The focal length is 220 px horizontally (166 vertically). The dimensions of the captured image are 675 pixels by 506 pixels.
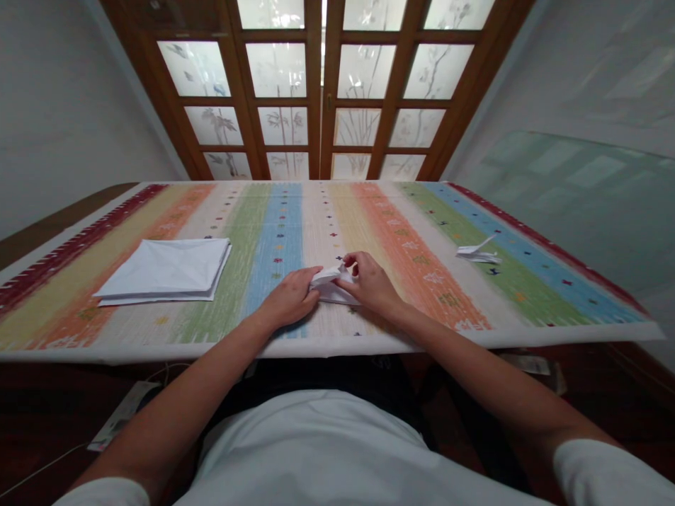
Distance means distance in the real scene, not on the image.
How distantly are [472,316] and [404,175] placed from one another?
7.489ft

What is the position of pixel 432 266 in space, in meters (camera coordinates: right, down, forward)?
(0.221, 0.043, 0.546)

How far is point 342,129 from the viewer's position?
1.967 meters

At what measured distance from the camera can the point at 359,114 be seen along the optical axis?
74.57 inches

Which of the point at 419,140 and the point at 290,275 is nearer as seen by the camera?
the point at 290,275

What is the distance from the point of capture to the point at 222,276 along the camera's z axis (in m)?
0.459

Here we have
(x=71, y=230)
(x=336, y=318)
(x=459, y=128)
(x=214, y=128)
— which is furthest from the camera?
(x=459, y=128)

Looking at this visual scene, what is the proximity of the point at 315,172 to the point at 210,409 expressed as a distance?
247.3cm

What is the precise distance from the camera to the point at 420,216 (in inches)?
29.14

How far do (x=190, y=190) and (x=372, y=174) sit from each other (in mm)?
1950

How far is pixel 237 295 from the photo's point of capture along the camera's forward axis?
1.391 feet

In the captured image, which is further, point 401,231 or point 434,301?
point 401,231

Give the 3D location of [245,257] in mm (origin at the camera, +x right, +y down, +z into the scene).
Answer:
(-223, 16, 512)

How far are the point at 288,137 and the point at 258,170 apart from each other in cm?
48.1

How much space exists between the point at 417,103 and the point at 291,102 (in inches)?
39.57

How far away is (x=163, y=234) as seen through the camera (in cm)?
56.0

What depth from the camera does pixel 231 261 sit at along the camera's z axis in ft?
1.646

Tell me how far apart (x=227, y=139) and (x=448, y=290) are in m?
2.339

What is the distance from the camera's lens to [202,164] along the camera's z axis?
211.8cm

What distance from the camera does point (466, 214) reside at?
30.62 inches

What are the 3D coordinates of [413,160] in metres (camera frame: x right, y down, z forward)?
(0.730, -1.207, 2.263)

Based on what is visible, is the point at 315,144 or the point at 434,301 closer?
the point at 434,301

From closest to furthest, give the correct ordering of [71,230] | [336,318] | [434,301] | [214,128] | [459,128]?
[336,318] → [434,301] → [71,230] → [214,128] → [459,128]
